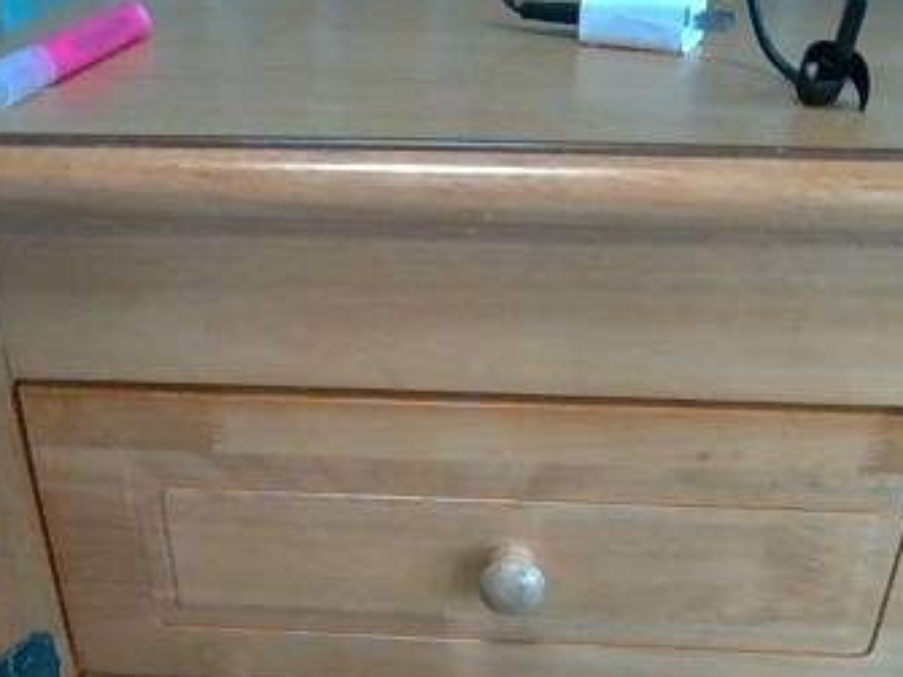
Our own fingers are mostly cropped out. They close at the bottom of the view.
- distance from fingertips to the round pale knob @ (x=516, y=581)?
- 30.0 centimeters
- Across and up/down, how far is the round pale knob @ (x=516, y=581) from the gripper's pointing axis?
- right: 3.6 centimeters, down: 18.0 centimeters
